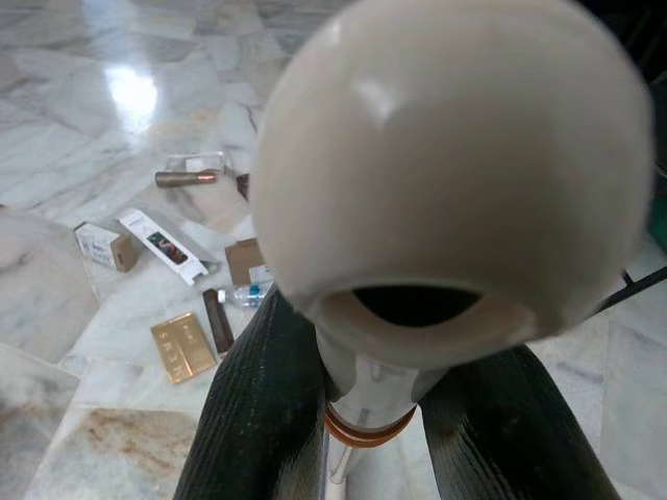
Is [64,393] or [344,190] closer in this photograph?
[344,190]

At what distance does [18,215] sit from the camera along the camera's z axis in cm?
101.9

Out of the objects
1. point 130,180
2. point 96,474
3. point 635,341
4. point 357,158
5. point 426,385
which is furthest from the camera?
point 130,180

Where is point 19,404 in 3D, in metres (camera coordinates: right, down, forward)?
(-0.569, 0.278, 0.740)

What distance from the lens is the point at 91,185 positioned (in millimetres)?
1106

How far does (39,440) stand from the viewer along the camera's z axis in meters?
0.706

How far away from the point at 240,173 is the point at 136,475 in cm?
77.4

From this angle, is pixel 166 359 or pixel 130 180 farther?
pixel 130 180

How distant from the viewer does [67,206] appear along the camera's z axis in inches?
41.34

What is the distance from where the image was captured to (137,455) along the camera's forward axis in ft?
2.295

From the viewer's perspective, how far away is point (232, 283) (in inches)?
36.03

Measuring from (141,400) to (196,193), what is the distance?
0.558 m

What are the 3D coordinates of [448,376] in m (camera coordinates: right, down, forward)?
(0.017, 0.021, 0.067)

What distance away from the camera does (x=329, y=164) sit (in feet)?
0.174

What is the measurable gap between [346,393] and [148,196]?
1151 mm

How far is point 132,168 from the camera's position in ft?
3.829

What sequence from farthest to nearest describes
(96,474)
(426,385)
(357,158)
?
(96,474), (426,385), (357,158)

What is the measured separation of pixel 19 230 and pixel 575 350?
128.4cm

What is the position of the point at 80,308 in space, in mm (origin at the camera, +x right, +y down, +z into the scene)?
(-539, 127, 866)

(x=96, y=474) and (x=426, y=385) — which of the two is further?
(x=96, y=474)

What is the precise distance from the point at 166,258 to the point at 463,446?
0.951 meters

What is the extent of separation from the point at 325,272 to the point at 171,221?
107.5cm

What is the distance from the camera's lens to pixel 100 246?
35.29 inches
